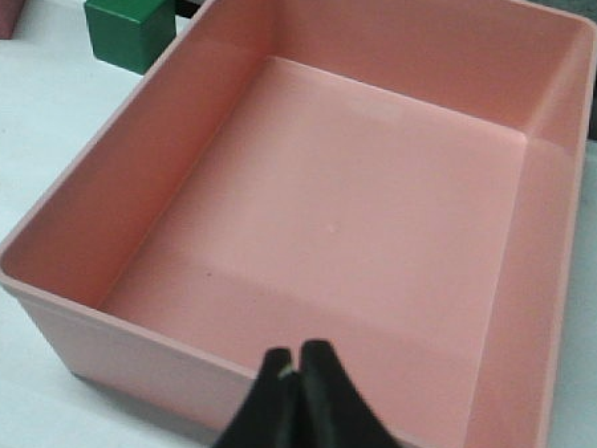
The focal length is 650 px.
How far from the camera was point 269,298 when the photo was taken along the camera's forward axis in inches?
15.32

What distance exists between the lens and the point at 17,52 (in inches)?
19.75

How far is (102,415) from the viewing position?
342mm

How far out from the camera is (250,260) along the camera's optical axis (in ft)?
1.327

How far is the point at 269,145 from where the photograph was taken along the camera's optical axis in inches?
18.34

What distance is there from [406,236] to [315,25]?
0.593 ft

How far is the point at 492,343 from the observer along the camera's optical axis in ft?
1.213

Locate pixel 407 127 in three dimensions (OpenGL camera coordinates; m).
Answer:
(0.082, 0.072, -0.490)

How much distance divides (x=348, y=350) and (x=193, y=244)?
4.57 inches

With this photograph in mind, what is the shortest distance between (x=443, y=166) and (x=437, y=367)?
0.521 ft

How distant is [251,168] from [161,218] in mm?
73

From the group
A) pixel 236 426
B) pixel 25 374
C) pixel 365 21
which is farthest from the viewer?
pixel 365 21

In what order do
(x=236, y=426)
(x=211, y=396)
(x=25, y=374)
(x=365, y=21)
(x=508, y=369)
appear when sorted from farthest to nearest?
(x=365, y=21)
(x=25, y=374)
(x=508, y=369)
(x=211, y=396)
(x=236, y=426)

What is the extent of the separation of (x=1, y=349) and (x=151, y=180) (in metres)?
0.124

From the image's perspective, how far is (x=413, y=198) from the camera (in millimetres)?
449

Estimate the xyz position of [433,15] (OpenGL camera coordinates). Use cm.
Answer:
(9.4, 14.5, -45.5)

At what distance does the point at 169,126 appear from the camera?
39.2 cm

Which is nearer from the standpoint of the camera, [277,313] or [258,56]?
[277,313]

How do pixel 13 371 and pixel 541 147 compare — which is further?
pixel 541 147

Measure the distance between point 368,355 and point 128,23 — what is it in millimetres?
289

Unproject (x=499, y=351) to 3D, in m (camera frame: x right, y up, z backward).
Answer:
(0.107, -0.068, -0.352)

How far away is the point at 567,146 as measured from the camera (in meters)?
0.380

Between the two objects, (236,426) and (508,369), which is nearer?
(236,426)
